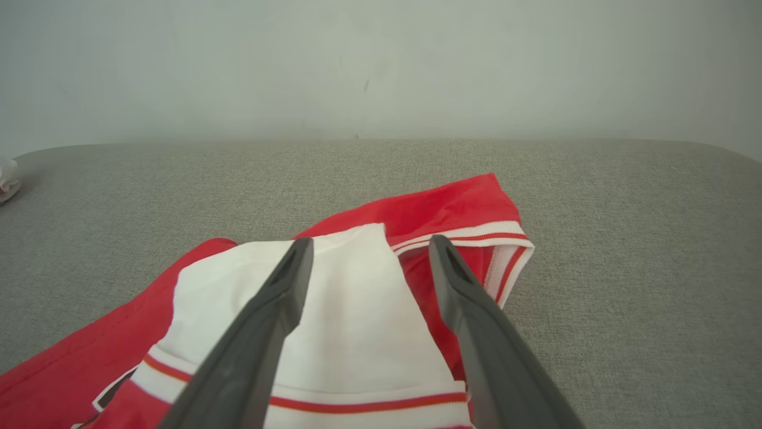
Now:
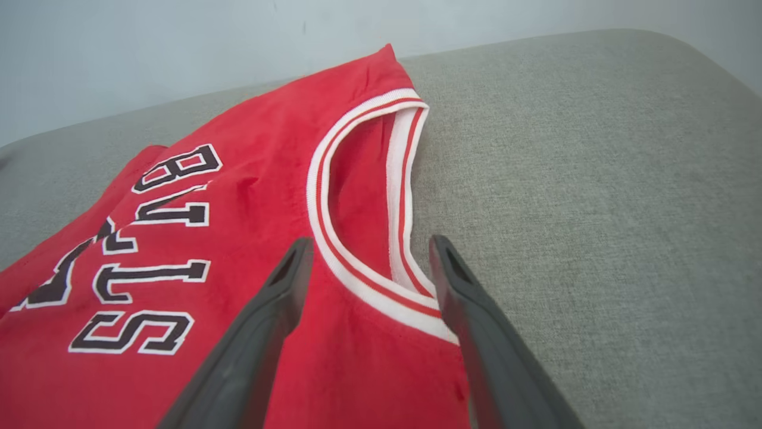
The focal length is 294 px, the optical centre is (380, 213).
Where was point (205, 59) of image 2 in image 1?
[269, 116]
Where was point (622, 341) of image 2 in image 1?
out of view
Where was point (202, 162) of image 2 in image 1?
hidden
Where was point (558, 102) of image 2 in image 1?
[675, 262]
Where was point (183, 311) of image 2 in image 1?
out of view
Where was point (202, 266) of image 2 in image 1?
out of view
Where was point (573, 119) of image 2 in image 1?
[695, 290]
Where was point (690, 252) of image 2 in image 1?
out of view
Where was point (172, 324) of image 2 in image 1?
out of view
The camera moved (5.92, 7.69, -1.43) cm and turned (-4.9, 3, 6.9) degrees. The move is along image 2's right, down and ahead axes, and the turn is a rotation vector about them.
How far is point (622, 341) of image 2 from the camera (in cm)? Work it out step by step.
Same point in image 1: out of view, so can't triangulate
Estimated depth ≈ 12.8 cm
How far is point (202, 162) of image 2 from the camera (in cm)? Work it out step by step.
Same point in image 1: hidden, so can't triangulate
Estimated depth ≈ 18.2 cm
